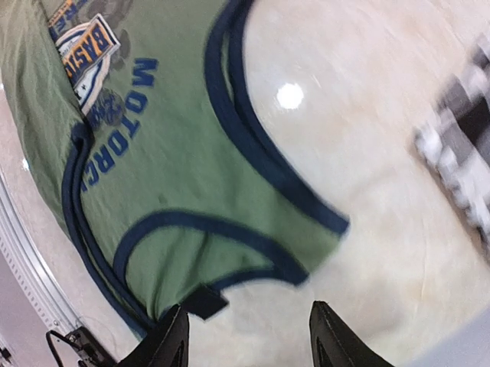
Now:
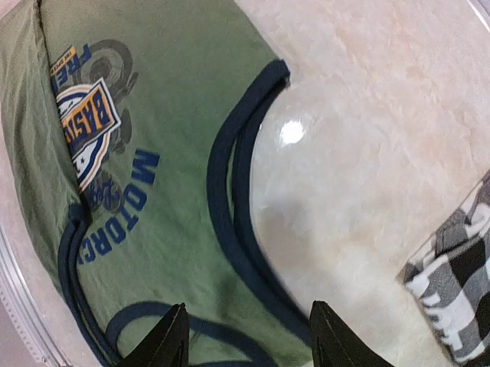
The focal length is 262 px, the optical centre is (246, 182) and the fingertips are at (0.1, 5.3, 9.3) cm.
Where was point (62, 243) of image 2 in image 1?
[65, 173]
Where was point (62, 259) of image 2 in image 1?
[66, 191]
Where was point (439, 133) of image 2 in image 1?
[418, 12]
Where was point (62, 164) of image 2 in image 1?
[64, 94]
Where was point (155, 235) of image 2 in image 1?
[157, 133]
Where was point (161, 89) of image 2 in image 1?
[156, 7]
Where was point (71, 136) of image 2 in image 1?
[72, 69]
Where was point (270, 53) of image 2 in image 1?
out of view
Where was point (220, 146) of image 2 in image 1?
[212, 36]
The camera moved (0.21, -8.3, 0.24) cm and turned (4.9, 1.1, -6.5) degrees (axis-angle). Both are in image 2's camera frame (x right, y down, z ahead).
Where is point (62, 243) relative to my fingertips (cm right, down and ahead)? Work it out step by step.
Same point in image 1: (65, 173)
Lens distortion: too large to triangulate
Depth by eye ≈ 24.4 cm
Right of the camera ≈ -21.2 cm
Down from the camera ≈ 7.0 cm
Offset = (right, down, depth) - fingertips = (-21.2, 7.0, 24.4) - (0.1, 5.3, 9.3) = (-21.3, 1.7, 15.1) cm
Between the fingers? no
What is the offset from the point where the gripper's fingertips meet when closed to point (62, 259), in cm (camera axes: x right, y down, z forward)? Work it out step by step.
Same point in image 1: (66, 191)
Lens distortion: too large to triangulate
Depth by eye ≈ 24.4 cm
Right of the camera ≈ -21.5 cm
Down from the camera ≈ 9.0 cm
Offset = (right, down, depth) - fingertips = (-21.5, 9.0, 24.4) - (0.1, 5.3, 9.3) = (-21.6, 3.7, 15.1) cm
Between the fingers? no
